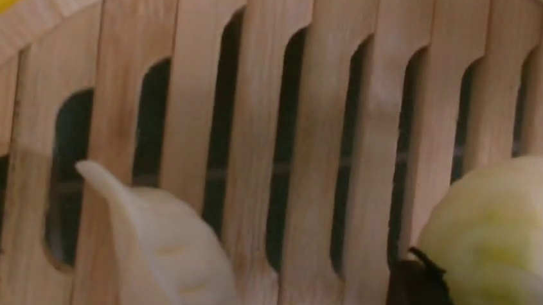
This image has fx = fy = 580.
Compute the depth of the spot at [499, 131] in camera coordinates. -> 14.4 cm or so.
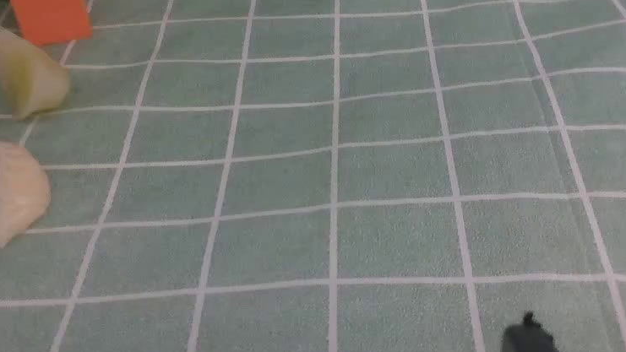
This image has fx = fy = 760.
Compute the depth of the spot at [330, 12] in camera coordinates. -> 43.2 cm or so.
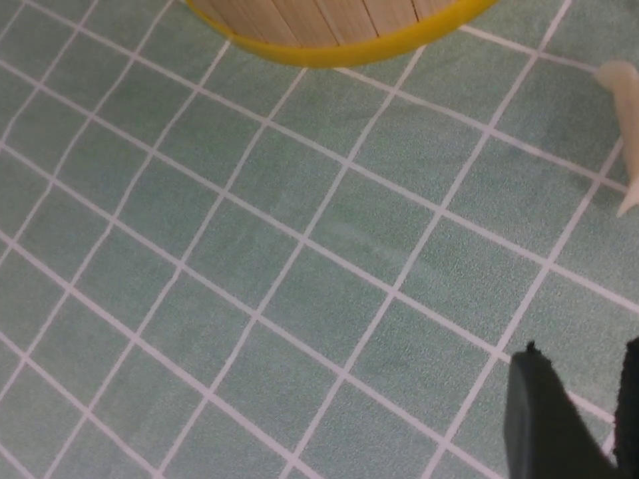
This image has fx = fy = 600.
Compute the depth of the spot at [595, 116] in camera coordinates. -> 24.3 cm or so.
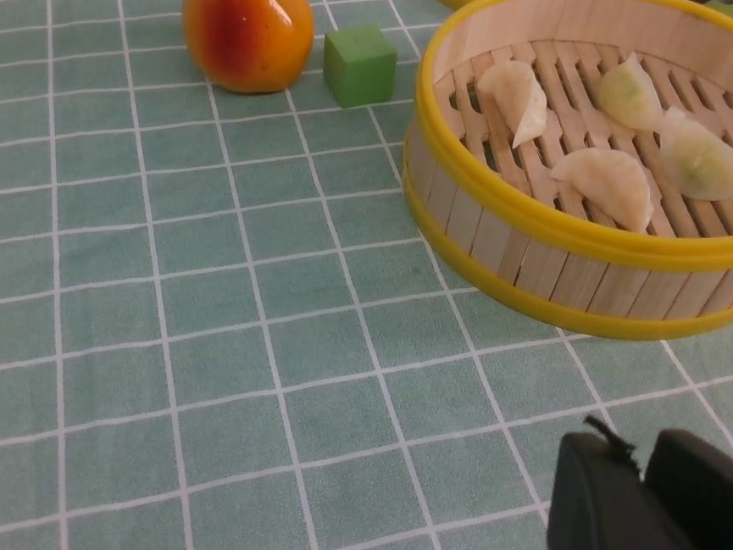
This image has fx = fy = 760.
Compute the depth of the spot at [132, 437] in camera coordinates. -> 32.4 cm or so.
